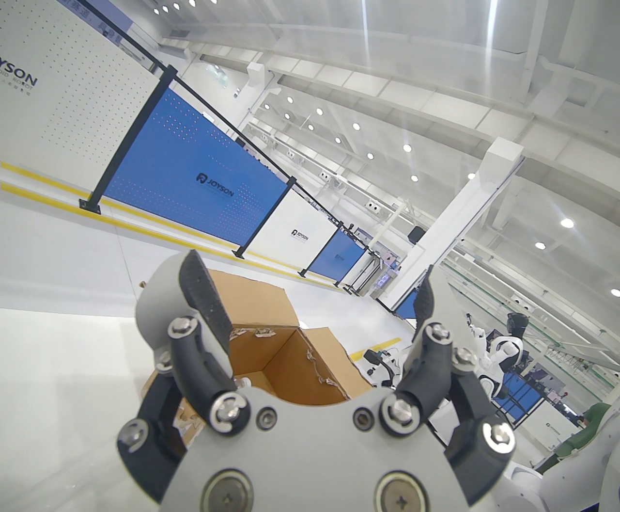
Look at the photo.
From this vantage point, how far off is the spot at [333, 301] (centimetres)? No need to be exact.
Roughly 414 centimetres.
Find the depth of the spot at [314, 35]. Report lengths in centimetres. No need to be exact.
The camera is 738 centimetres from the spot at [314, 35].
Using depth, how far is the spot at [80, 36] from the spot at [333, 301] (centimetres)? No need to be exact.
They're about 400 centimetres apart.
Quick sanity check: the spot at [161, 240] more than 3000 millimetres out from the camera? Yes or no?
No
